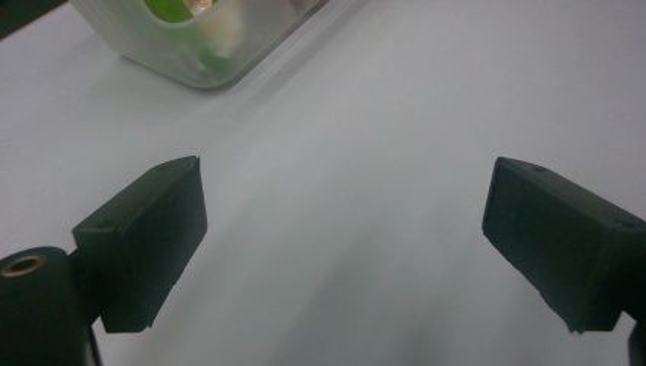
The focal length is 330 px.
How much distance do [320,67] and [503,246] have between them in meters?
0.166

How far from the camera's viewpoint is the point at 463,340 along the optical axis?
11.6cm

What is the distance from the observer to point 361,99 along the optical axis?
0.195 m

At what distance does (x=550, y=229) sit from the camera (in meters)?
0.074

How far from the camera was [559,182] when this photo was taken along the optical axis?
7.8 cm

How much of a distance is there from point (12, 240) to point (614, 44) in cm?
35.1

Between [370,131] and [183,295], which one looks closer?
[183,295]

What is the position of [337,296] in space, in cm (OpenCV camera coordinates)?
(0.6, 4.5, 13.1)

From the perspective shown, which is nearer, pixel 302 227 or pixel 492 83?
pixel 302 227

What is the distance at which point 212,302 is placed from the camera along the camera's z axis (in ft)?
0.451

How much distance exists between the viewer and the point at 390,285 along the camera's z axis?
0.131 meters

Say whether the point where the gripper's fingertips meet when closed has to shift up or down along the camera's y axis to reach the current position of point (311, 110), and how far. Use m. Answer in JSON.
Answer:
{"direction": "up", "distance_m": 0.038}

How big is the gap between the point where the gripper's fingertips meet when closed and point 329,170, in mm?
61

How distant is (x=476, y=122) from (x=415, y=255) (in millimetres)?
82

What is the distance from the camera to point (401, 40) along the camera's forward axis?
22.2 centimetres

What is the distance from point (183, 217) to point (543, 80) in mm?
197

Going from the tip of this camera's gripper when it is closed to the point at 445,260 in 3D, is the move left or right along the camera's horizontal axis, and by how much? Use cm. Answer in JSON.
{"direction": "right", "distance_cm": 4.5}

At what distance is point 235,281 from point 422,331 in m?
0.078

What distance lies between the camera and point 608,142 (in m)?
0.154

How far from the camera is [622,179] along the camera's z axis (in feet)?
0.468

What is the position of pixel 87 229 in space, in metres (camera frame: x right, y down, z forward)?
(-0.046, 0.009, 0.064)

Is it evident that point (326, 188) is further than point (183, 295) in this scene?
Yes

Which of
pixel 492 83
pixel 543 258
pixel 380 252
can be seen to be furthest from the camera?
pixel 492 83

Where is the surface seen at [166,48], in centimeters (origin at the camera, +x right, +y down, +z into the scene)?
(-8.9, -7.7, 18.8)

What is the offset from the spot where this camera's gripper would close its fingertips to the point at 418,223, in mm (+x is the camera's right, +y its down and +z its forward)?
(37, 22, 37)

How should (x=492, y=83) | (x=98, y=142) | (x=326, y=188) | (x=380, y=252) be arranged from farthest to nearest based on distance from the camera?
(x=98, y=142)
(x=492, y=83)
(x=326, y=188)
(x=380, y=252)

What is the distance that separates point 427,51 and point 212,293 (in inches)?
7.41
